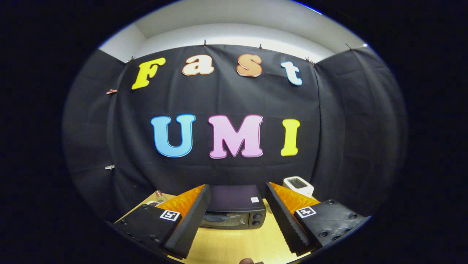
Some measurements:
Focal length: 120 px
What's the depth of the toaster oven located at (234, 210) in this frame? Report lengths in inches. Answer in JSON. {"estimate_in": 13.4}
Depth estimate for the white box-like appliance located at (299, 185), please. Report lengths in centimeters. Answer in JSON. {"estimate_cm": 55.3}
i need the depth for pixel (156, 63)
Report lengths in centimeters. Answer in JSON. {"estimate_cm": 64.6}
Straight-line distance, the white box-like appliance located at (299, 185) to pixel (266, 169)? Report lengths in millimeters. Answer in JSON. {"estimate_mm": 286}
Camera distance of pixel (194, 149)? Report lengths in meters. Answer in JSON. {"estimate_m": 0.726}
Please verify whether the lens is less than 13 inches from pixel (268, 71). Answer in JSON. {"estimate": false}
